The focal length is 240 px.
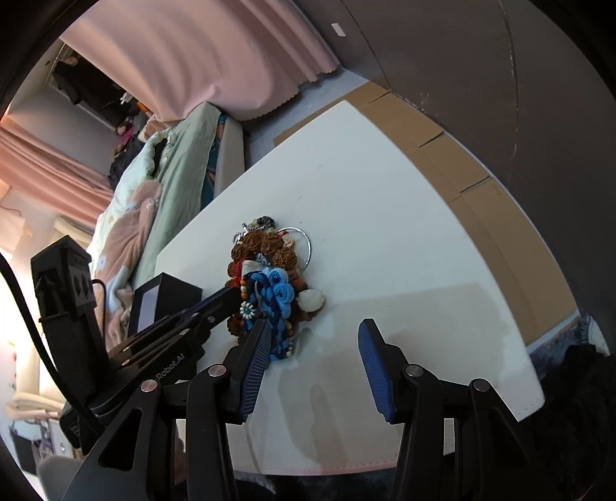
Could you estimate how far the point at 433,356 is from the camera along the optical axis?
0.116 meters

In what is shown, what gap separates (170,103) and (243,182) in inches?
56.15

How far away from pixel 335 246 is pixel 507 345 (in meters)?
0.142

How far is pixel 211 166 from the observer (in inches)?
33.02

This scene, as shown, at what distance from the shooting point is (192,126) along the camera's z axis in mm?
864

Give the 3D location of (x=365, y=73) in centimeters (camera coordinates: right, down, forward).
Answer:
(29.8, -106.0, 96.6)

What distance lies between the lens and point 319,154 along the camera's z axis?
239 millimetres

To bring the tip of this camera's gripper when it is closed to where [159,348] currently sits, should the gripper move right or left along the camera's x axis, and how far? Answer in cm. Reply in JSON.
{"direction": "left", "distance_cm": 9.3}

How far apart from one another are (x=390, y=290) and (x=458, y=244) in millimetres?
54

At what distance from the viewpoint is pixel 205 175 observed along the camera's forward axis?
0.766 m

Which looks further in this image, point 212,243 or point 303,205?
point 212,243

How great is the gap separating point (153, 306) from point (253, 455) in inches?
8.82

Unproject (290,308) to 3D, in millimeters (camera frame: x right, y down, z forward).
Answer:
(-15, 31, 170)

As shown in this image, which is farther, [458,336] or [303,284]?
[303,284]

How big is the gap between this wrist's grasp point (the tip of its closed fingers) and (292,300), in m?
0.036

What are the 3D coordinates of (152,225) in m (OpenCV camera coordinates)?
(-0.444, -0.112, 0.549)

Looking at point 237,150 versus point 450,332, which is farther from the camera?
point 237,150

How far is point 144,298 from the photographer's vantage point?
274 millimetres

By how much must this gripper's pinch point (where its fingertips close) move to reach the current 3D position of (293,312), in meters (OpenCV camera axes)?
(-0.014, -0.002, 0.043)

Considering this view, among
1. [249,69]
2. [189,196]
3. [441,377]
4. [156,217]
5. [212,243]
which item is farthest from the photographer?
[249,69]

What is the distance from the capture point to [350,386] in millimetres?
138

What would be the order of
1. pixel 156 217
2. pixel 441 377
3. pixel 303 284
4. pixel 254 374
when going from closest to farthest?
pixel 254 374
pixel 441 377
pixel 303 284
pixel 156 217

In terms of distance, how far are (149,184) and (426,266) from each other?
85.1 cm

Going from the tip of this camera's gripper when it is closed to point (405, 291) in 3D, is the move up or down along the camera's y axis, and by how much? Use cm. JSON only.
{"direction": "up", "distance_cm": 2.0}

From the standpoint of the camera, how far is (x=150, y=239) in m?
0.505

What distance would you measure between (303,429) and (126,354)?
0.151m

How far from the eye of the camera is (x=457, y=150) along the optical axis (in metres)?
0.606
